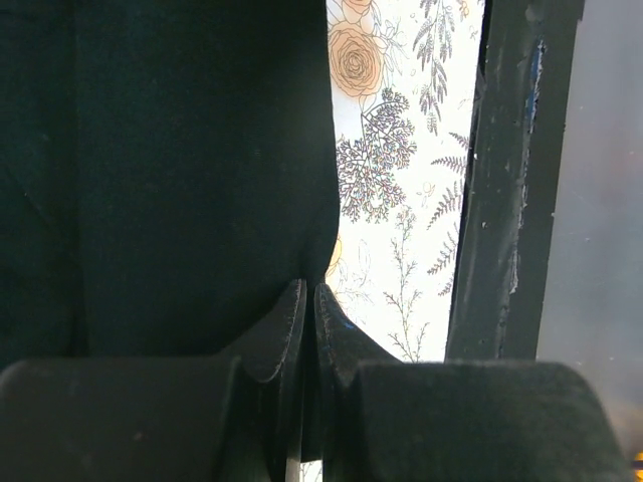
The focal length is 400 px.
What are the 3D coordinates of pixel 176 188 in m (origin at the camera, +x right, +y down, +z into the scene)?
(-0.049, -0.020, 0.140)

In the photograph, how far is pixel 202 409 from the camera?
0.110 ft

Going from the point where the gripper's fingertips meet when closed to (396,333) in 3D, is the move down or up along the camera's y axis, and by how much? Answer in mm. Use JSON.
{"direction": "down", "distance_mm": 38}

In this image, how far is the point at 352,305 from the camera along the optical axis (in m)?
0.228

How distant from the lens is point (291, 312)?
0.361 ft

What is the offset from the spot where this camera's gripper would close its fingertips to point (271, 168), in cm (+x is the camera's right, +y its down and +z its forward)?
(-1.5, -4.8, 0.6)

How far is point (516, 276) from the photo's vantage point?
1.047 ft

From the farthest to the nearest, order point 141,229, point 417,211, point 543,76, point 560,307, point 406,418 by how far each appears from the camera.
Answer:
1. point 560,307
2. point 543,76
3. point 417,211
4. point 141,229
5. point 406,418

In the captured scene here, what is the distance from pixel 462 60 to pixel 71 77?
241 mm

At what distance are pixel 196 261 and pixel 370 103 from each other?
14.2 centimetres

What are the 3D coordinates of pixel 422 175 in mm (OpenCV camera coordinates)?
(70, -45, 254)

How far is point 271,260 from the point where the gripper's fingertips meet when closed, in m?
0.021

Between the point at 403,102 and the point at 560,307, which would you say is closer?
the point at 403,102

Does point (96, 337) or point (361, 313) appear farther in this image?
point (361, 313)

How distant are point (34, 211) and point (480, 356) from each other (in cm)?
29.8

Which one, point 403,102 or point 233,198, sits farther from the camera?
point 403,102

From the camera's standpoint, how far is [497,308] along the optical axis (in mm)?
310

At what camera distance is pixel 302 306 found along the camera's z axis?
0.126 meters

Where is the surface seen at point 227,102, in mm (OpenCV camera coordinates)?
(-32, -52, 145)

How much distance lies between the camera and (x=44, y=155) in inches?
5.20

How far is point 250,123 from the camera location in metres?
0.149

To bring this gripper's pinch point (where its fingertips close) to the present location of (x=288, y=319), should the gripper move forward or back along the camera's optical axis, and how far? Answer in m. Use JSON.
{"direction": "back", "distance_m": 0.045}

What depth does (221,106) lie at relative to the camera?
14.4cm

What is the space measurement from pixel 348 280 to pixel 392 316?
0.144 feet

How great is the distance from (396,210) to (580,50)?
277mm

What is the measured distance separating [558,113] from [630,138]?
0.543 ft

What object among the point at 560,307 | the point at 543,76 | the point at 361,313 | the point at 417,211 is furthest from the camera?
the point at 560,307
